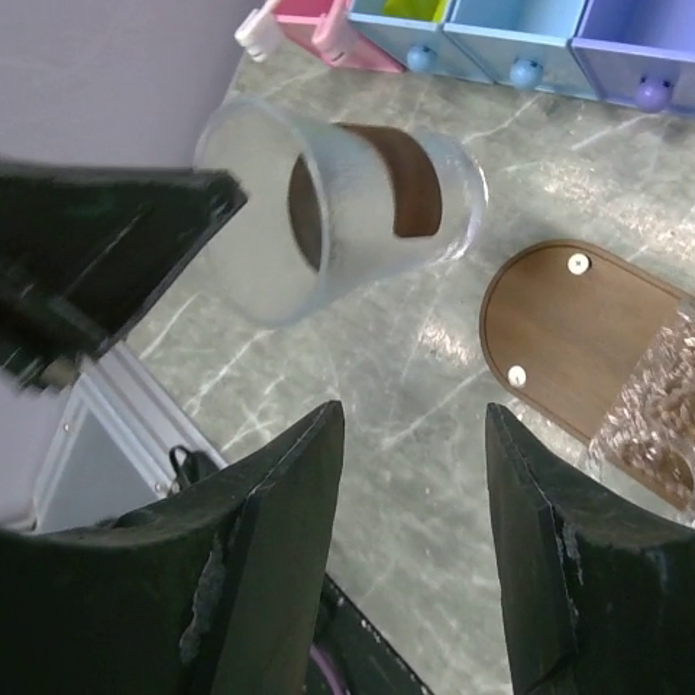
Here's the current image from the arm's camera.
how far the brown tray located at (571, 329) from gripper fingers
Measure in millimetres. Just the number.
202
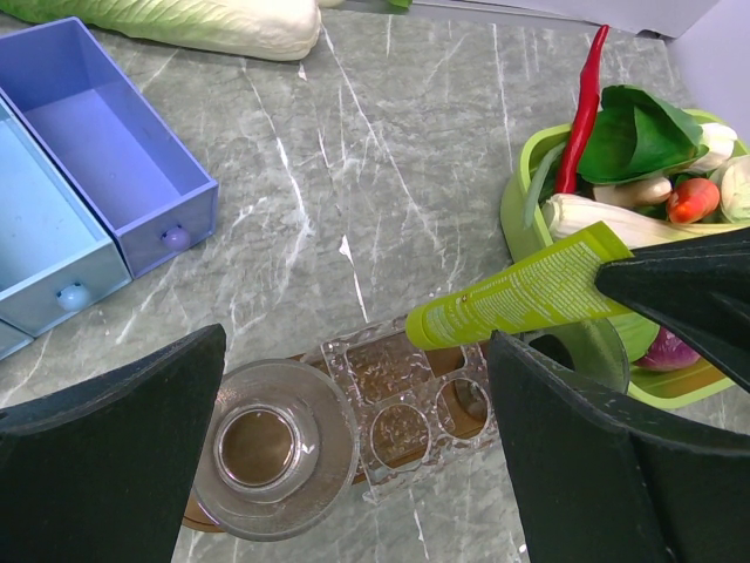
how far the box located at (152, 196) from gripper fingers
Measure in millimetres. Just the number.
295
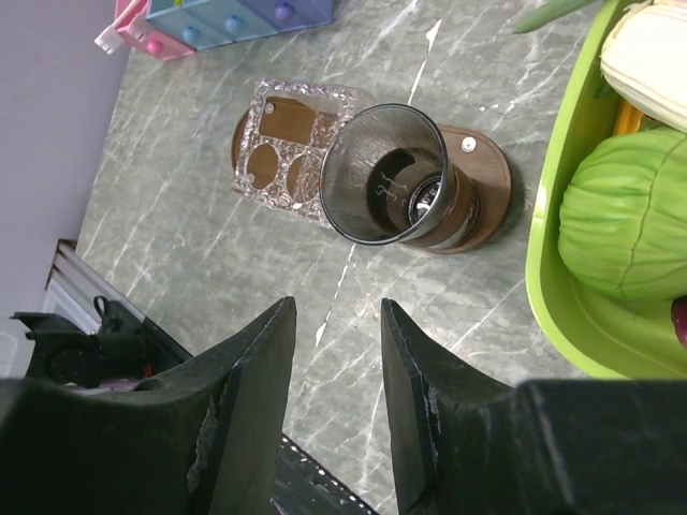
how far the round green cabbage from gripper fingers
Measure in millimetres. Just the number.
157
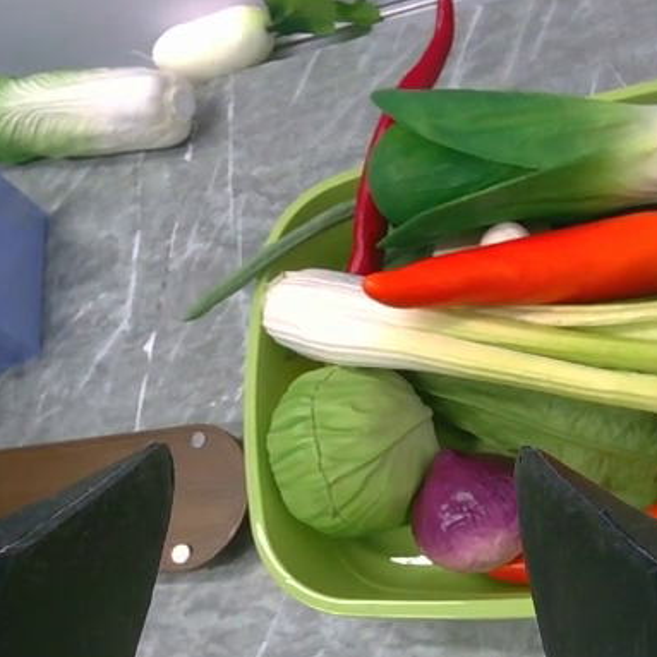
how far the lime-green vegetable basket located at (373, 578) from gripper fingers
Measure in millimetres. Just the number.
264
